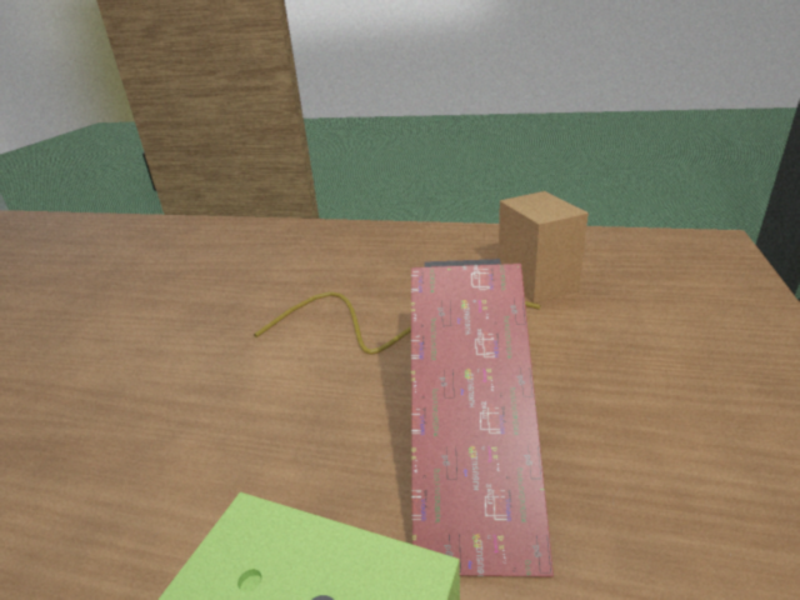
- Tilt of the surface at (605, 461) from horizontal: 0°
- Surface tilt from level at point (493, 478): 34°
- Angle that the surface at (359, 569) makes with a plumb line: 90°
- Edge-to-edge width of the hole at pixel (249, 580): 12 mm
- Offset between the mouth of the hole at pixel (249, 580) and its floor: 6 mm
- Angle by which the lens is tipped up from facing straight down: 59°
